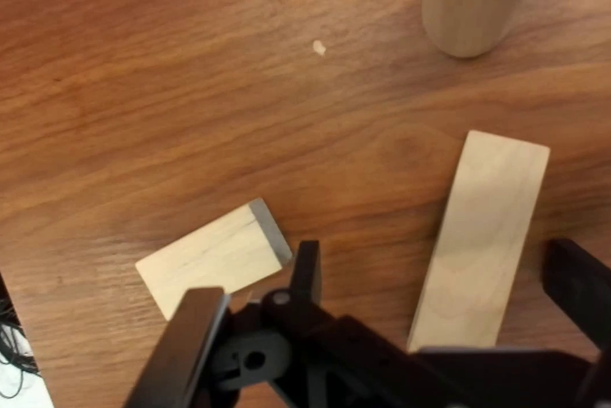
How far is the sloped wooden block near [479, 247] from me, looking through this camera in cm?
16.2 cm

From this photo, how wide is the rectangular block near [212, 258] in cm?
3.0 cm

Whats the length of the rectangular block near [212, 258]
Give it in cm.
6.3 cm

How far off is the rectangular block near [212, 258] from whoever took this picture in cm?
17.5 cm

